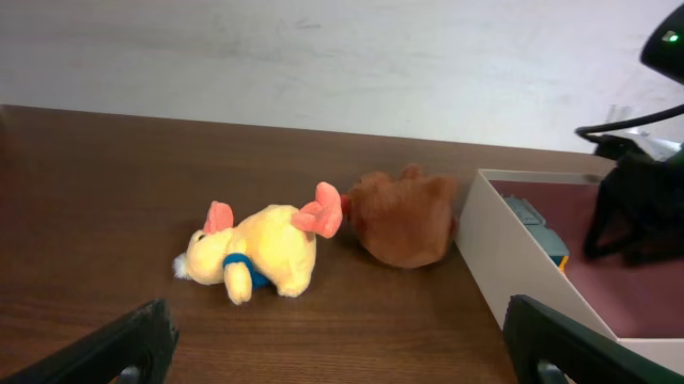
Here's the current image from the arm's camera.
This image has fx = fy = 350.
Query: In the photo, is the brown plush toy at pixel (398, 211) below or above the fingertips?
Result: above
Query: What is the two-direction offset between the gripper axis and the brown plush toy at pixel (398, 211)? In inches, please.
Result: right: 2.0 inches and down: 3.4 inches
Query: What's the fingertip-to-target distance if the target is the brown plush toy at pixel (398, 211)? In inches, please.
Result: approx 9.4 inches
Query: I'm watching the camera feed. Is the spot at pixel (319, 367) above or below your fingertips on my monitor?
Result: below
